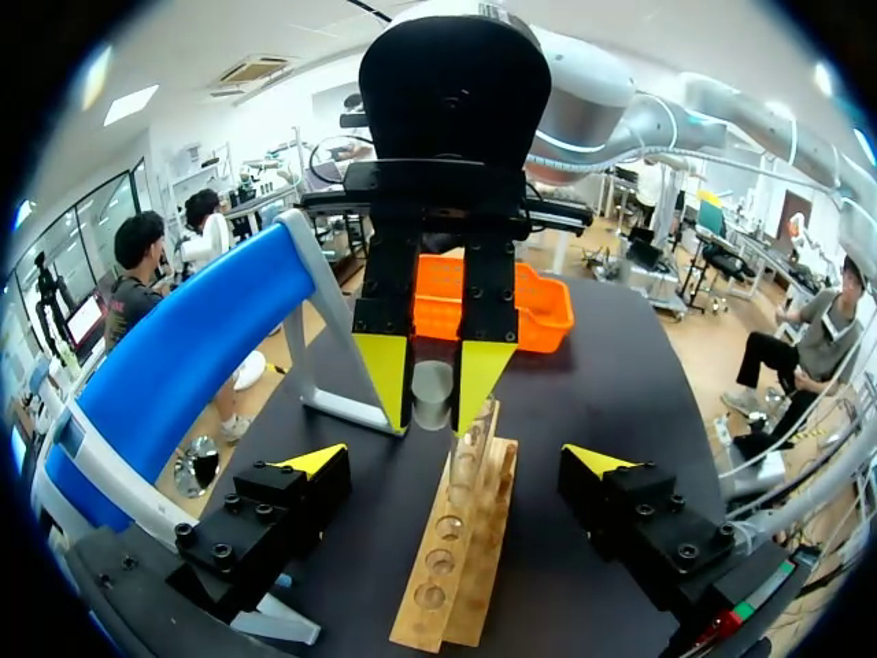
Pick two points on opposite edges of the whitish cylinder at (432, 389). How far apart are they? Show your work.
Actual size ≈ 2.9 cm
Edge pixels: (432, 361), (432, 429)
Size in pixels = 429 - 361 = 68 px
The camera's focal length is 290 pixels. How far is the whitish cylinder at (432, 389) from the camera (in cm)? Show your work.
Depth = focal length * actual size / size in pixels = 290 * 2.9 / 68 = 12.4 cm
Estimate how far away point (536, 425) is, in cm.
36.1
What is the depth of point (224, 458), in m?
1.07
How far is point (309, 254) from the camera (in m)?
0.21
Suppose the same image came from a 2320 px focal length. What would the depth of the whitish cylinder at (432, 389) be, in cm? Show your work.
Depth = focal length * actual size / size in pixels = 2320 * 2.9 / 68 = 98.9 cm
